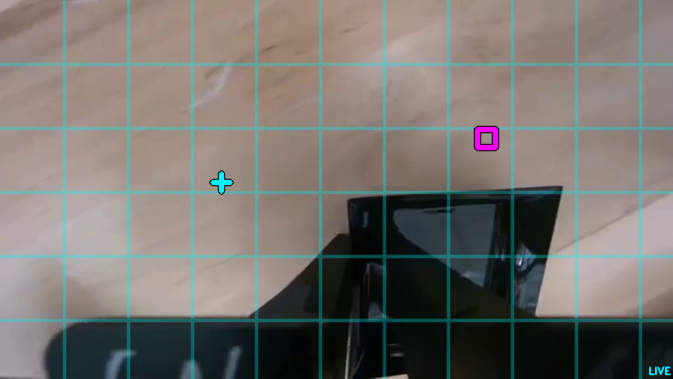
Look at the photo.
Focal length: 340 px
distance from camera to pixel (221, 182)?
97 mm
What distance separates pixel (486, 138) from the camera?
106 mm
